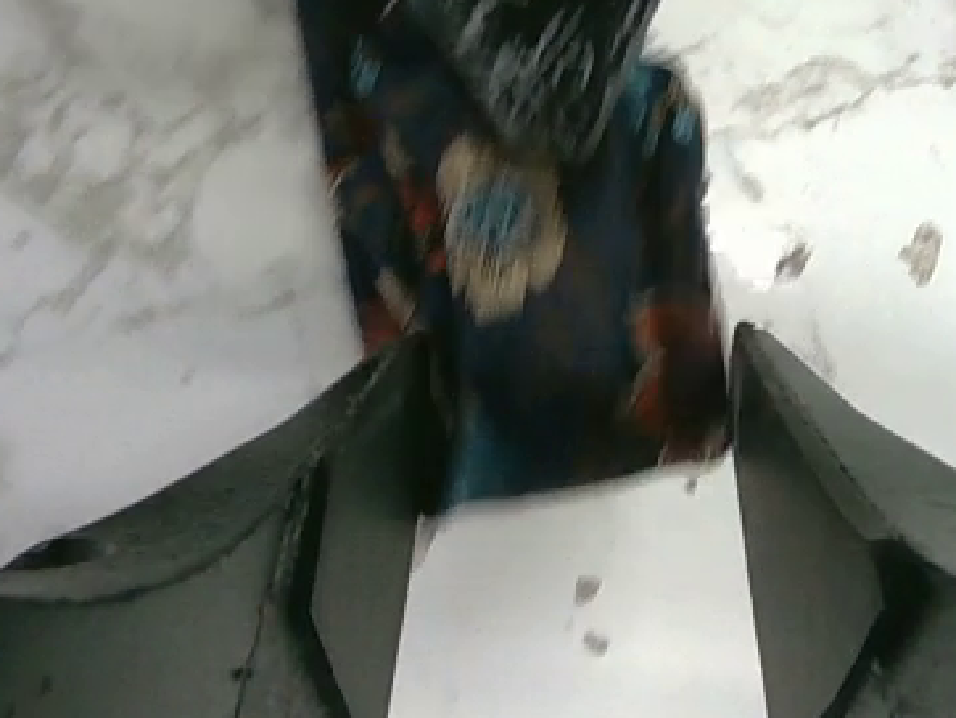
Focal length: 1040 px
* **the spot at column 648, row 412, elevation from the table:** 35 mm
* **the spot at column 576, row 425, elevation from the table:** 34 mm
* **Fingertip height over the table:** 24 mm
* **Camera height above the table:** 159 mm
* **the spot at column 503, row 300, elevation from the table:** 30 mm
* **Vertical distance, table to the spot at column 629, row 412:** 35 mm
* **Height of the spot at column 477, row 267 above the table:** 28 mm
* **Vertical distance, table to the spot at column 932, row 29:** 0 mm
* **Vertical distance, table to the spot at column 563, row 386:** 33 mm
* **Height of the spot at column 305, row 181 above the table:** 0 mm
